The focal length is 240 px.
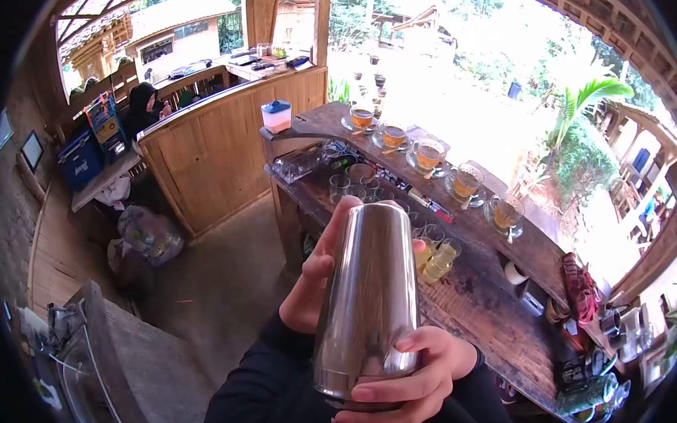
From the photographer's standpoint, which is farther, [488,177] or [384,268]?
[488,177]

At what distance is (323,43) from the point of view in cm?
133.4

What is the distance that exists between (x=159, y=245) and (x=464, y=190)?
171.0 centimetres

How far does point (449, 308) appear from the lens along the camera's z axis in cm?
53.3

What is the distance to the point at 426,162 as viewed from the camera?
2.082 feet

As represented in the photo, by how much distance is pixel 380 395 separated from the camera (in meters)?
0.102

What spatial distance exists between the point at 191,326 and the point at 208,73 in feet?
7.043

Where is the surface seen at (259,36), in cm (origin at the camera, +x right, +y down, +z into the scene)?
(-87.1, -186.0, 190.3)

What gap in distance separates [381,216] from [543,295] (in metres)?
0.765

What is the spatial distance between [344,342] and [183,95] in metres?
2.620

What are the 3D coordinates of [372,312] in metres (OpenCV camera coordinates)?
(0.023, 0.071, 0.153)

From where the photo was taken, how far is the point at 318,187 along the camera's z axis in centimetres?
76.4

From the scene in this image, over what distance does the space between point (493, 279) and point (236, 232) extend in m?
1.510

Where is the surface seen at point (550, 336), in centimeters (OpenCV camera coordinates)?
(69.4, 42.3, 45.0)

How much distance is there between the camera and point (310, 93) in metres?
1.547

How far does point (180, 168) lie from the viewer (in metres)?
1.112

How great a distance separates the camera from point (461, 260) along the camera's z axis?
63.5 centimetres

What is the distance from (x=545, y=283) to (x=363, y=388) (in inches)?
25.33

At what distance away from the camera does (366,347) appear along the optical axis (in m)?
0.140
